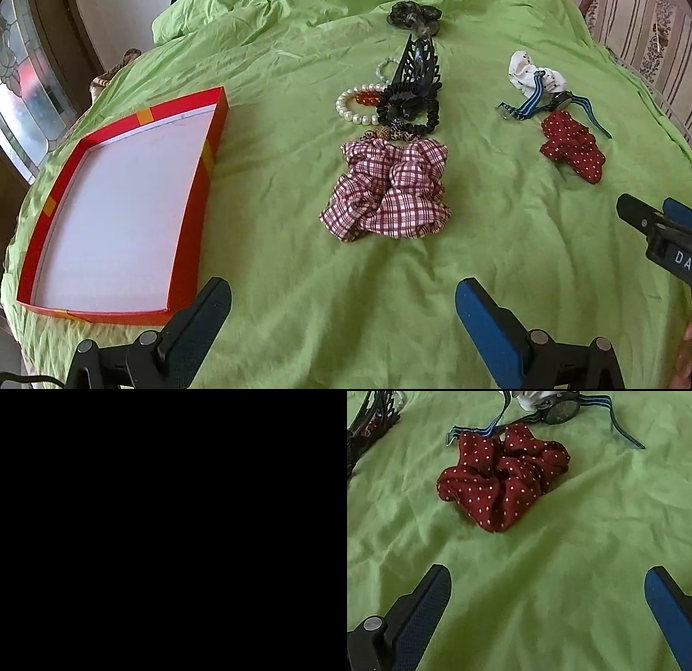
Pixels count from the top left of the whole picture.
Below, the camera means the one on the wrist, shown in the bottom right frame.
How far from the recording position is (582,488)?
0.198 metres

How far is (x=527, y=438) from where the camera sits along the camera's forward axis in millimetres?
196

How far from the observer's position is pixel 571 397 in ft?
0.763

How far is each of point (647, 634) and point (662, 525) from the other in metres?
0.080

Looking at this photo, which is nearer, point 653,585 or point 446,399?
point 653,585

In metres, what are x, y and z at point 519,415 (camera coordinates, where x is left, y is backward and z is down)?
(0.001, -0.263, -0.120)

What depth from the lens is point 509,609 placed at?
0.151 m

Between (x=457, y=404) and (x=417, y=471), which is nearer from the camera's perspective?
(x=417, y=471)

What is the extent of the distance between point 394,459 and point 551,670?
226mm

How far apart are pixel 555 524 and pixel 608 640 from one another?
0.278ft

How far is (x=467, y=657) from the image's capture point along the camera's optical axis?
136mm

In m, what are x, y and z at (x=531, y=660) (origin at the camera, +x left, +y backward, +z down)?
(-0.005, -0.133, 0.070)

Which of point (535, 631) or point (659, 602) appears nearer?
point (659, 602)

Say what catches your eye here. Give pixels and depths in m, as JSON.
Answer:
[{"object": "red dotted scrunchie", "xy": [500, 480], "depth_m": 0.176}, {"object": "watch", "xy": [563, 410], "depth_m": 0.243}]

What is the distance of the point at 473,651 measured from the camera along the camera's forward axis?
0.452 ft

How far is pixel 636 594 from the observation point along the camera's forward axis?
5.79 inches

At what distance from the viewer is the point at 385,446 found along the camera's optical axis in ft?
0.819

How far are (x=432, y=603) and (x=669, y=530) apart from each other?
0.158 m
